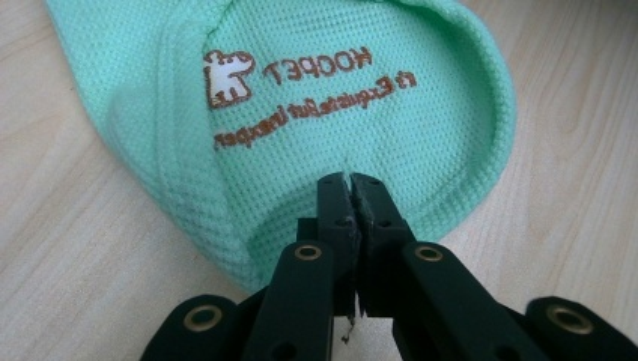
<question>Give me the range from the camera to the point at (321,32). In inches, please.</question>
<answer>Approx. 4.6 inches.</answer>
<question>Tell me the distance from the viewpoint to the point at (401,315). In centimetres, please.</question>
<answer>Approx. 7.1 centimetres.</answer>
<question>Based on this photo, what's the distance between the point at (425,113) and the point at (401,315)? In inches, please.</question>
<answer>Approx. 3.4 inches.</answer>
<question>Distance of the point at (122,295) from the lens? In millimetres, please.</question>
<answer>Approx. 97 millimetres.</answer>
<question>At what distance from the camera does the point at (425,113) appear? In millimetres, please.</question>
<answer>Approx. 131 millimetres.</answer>
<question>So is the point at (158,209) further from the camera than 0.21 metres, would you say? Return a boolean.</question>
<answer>False</answer>
